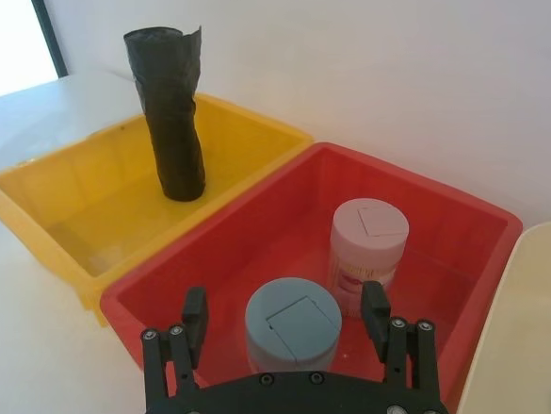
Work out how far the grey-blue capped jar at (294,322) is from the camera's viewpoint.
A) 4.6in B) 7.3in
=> B)
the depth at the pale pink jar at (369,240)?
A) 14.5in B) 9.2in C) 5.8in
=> B)
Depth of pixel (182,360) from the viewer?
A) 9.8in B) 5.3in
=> B)
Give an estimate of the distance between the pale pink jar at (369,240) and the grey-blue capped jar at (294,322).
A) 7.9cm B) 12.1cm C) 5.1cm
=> A)
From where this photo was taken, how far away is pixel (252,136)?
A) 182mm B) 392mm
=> B)
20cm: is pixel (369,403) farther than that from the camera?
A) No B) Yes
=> A)
